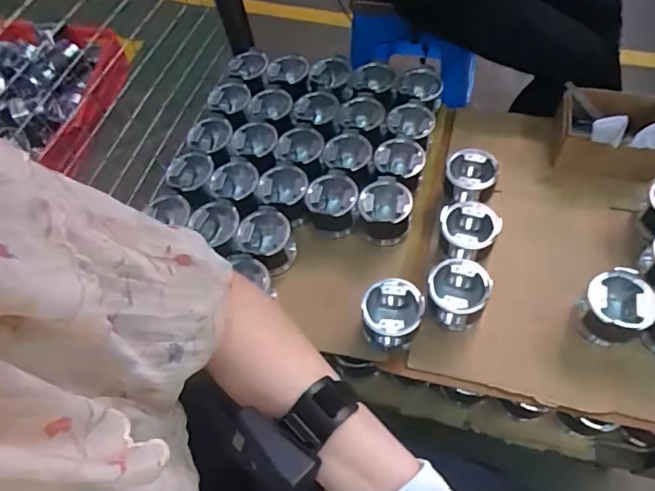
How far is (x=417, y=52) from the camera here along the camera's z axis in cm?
134.4

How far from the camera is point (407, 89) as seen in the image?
3.411 ft

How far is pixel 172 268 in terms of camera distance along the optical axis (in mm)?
323

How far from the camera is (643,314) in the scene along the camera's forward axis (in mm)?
709

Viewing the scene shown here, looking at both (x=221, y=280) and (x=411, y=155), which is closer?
(x=221, y=280)

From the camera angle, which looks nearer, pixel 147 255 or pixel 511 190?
pixel 147 255

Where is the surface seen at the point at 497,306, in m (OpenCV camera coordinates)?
(0.333, 0.120, 0.913)

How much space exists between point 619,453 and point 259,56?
1.091 meters

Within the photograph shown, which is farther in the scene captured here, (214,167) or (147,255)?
(214,167)

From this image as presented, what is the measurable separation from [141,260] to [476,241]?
63.5 cm

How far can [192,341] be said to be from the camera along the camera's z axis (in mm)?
326

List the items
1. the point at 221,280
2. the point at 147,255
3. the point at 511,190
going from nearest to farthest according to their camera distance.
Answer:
the point at 147,255 < the point at 221,280 < the point at 511,190

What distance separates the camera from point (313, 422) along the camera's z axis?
34.8cm

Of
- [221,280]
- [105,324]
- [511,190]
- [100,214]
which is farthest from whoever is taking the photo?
[511,190]

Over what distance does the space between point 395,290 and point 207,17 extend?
66.3 cm

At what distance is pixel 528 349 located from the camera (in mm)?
836

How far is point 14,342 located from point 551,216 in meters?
0.986

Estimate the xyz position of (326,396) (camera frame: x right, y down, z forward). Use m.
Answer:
(-0.001, 0.112, 0.354)

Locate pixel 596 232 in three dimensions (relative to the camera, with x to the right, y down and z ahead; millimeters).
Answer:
(545, -27, 934)

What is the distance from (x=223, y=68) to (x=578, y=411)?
1021 millimetres

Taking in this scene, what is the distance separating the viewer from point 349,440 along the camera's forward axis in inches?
13.44

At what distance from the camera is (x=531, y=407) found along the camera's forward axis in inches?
29.47

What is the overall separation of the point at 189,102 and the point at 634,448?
3.485 feet
